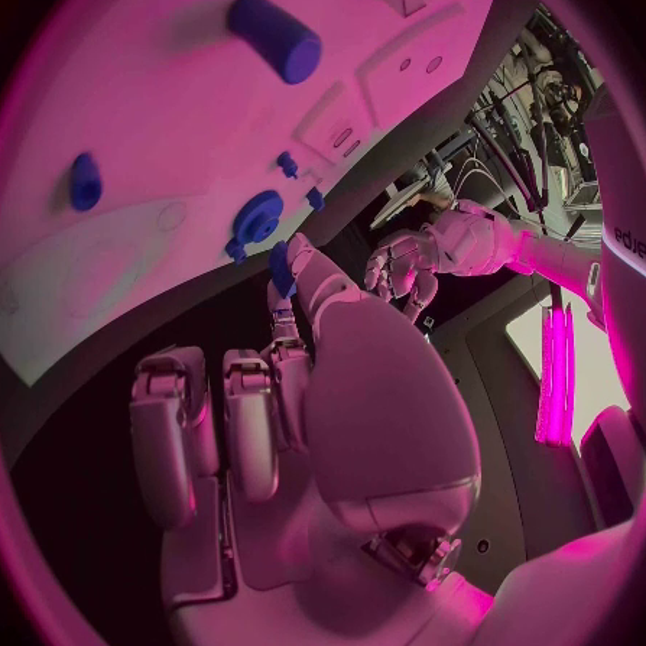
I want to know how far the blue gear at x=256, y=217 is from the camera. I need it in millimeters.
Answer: Estimated at 179 millimeters.
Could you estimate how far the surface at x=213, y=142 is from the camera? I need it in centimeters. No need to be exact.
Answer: 8 centimeters, roughly.
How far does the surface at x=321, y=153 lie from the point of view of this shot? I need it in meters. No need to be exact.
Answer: Roughly 0.17 meters.
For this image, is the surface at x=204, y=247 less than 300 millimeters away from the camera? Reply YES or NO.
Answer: YES
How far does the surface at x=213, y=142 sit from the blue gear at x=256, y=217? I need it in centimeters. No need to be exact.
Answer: Best guess: 10 centimeters.
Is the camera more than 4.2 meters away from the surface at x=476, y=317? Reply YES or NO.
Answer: NO
